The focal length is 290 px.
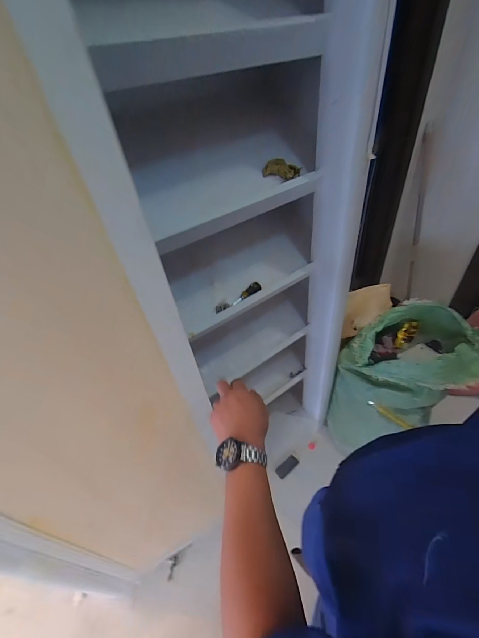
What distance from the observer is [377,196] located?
159.6cm

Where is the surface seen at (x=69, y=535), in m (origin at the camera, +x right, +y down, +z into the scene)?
(-0.395, 0.503, 0.669)

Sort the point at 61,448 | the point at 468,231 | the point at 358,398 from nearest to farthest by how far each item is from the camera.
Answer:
the point at 61,448 < the point at 358,398 < the point at 468,231

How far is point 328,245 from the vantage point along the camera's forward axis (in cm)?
82.1

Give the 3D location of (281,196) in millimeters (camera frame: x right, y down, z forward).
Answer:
(95, -275, 646)

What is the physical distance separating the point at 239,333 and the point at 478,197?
1.446 meters

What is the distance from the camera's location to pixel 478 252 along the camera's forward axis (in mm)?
1427

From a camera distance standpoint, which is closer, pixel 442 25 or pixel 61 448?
pixel 61 448

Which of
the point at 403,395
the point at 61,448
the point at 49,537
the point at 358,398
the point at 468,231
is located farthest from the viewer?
the point at 468,231

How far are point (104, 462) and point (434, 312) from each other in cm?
111.1

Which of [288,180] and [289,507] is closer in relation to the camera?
[288,180]

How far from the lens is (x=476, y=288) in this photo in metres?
1.507

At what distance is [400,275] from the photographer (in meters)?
1.729

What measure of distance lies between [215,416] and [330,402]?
1.075 meters

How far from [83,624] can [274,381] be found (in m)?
1.122

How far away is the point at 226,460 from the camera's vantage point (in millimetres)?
388

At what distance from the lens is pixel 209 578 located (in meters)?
1.052

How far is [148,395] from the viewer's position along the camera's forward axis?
552 mm

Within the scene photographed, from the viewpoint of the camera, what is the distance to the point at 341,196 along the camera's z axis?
28.36 inches

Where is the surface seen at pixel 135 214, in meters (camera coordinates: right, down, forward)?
(-0.123, -0.124, 0.341)

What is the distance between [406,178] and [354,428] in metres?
1.331

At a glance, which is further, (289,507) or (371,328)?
(289,507)

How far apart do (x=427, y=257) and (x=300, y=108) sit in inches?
52.49
